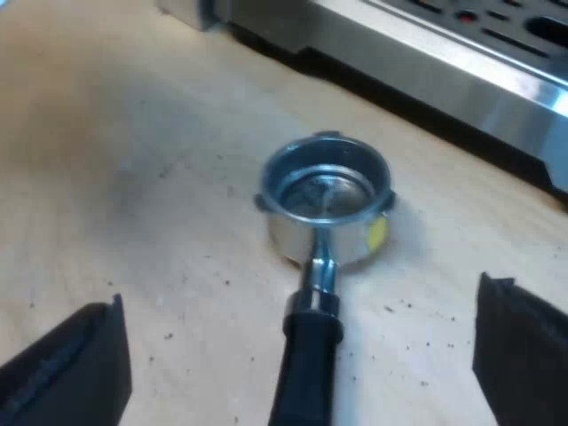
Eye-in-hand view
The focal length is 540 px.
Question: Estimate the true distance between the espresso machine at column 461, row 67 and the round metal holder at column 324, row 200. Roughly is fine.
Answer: 4 inches

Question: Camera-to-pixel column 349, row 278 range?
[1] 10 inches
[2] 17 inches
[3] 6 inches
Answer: [1] 10 inches

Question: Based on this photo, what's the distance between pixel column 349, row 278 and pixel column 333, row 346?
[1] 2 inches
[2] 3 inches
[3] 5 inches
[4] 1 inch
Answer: [1] 2 inches

